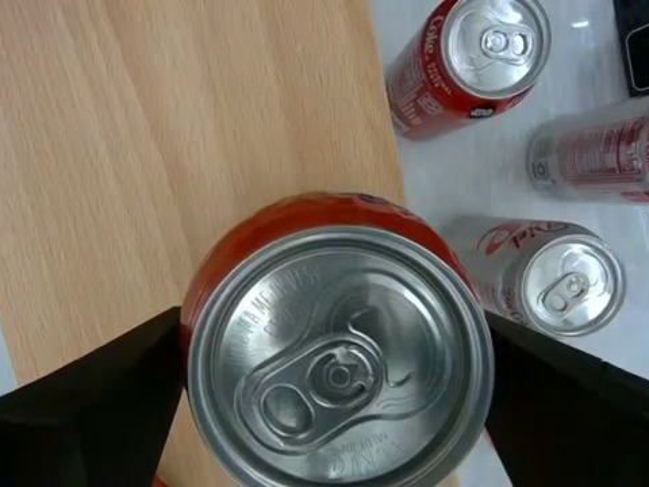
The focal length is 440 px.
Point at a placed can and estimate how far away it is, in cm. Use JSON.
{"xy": [621, 153], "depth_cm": 24.1}
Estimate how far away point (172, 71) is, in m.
0.191
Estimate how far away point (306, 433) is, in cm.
8.4
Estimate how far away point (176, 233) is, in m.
0.198
